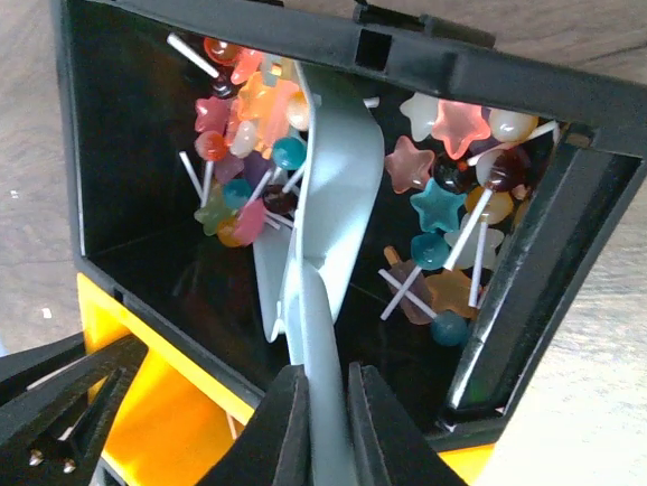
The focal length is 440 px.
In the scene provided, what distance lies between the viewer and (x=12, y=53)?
1.065ft

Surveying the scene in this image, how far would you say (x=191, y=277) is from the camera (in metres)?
0.188

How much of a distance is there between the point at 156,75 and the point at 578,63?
0.498 feet

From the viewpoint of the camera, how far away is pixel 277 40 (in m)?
0.098

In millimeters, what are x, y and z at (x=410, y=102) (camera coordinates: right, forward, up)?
(31, 157, 51)

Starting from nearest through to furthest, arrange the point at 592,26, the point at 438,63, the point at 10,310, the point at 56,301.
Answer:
the point at 438,63, the point at 592,26, the point at 56,301, the point at 10,310

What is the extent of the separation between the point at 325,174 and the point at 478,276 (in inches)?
3.00

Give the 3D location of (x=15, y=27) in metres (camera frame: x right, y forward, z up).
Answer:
(-0.226, 0.312, 0.158)

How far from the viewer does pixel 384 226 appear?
18.3 cm

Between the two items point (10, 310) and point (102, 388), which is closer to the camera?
point (102, 388)

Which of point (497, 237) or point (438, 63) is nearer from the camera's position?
point (438, 63)

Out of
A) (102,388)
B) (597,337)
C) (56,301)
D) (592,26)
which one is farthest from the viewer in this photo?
(56,301)

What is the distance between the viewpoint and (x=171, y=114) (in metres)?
0.186

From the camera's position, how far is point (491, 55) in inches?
3.05

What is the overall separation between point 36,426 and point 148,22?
0.173m

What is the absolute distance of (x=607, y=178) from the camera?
3.75 inches

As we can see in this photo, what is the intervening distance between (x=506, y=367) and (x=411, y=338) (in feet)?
0.176

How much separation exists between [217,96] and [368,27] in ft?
0.389

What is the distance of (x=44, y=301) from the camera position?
1.454 ft

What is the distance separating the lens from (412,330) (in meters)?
0.173

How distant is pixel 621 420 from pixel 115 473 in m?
0.247

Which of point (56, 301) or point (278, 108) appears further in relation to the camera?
point (56, 301)

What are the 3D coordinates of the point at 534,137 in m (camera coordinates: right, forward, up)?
(0.066, 0.134, 0.033)
